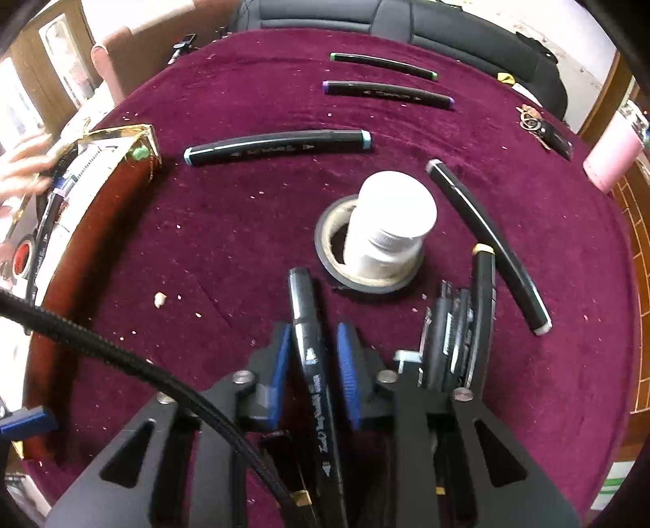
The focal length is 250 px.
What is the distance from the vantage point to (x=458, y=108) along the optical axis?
8.22 inches

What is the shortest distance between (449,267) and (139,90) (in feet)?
1.68

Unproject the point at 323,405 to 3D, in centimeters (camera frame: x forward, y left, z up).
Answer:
(9.5, -0.5, -5.9)

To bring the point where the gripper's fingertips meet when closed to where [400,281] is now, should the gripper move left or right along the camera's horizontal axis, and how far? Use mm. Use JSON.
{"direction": "right", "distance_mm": 42}

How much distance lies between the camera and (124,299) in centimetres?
13.3

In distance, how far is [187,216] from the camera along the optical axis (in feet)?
0.51

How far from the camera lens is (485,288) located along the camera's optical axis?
0.368 feet

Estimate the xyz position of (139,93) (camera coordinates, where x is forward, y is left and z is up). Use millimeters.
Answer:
(265, 290, 291)

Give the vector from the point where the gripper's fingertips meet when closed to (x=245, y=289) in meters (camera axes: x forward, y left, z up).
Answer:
(0.006, 0.038, 0.024)

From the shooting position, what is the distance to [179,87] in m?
0.25

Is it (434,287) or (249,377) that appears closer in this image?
(249,377)

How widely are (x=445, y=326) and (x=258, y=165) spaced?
0.527 feet

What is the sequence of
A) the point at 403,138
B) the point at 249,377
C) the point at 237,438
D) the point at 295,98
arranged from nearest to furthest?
the point at 237,438
the point at 249,377
the point at 403,138
the point at 295,98

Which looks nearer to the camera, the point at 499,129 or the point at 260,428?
the point at 260,428

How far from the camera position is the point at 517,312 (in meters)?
0.12

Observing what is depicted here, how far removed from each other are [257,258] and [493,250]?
14.8cm

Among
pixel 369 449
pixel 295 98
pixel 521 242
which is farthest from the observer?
pixel 295 98

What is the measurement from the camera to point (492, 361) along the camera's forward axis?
0.11 metres

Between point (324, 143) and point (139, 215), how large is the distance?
0.15 meters

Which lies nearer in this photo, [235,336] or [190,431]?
[190,431]

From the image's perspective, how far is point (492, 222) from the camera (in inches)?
5.22

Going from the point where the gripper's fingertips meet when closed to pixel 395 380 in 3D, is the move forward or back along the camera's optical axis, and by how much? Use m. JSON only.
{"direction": "back", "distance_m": 0.051}

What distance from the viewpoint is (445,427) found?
0.06 metres

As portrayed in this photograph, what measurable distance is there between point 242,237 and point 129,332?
0.10 metres

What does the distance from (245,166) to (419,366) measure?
0.563 feet

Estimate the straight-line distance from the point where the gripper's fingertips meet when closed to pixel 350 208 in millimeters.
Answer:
70

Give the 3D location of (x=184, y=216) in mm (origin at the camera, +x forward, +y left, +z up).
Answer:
(156, 89, 35)
